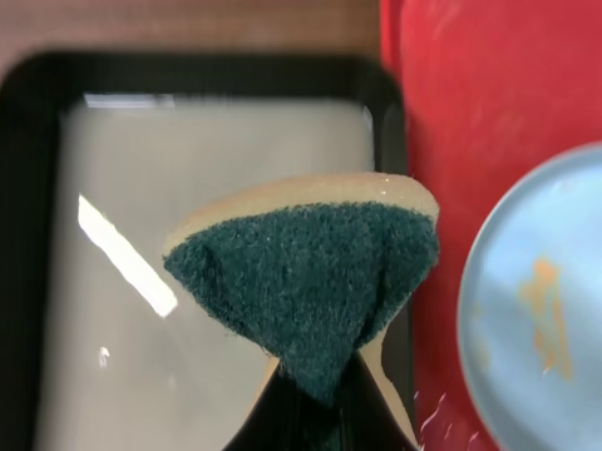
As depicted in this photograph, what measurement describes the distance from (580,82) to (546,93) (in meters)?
0.023

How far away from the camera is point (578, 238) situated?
214 millimetres

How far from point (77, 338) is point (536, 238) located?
248 mm

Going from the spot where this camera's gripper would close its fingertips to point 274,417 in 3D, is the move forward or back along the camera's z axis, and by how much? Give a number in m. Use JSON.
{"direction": "back", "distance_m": 0.031}

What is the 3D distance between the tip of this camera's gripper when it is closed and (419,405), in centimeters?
13.9

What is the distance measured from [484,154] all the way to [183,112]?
0.556 feet

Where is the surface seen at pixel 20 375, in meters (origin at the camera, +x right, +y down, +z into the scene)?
(-0.132, 0.071, 0.198)

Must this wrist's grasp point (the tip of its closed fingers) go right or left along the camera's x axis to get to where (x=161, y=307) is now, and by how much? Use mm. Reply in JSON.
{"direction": "left", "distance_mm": 76}

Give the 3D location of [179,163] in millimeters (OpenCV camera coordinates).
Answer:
(-65, -33, 224)

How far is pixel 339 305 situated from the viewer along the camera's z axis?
0.078 meters

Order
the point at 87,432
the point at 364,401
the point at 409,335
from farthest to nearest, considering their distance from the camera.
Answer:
the point at 87,432
the point at 409,335
the point at 364,401

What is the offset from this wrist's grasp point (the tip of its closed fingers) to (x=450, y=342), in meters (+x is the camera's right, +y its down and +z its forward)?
(0.075, 0.028, 0.116)

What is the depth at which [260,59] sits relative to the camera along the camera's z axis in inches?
7.81

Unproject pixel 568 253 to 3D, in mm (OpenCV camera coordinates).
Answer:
(147, 16, 214)

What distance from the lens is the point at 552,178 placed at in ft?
0.721

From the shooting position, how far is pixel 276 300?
0.079m

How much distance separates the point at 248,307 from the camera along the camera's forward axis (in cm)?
8.0

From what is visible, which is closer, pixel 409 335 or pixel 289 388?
pixel 289 388

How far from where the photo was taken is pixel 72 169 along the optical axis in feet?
0.733

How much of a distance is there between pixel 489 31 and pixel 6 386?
31.2 centimetres

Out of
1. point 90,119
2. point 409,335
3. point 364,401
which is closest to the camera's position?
point 364,401

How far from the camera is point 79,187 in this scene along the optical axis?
0.222m

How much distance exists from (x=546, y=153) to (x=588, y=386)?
0.129 m

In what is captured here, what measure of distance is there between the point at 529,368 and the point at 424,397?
0.058 meters

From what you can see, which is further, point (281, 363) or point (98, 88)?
point (98, 88)

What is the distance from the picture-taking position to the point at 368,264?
0.076 m
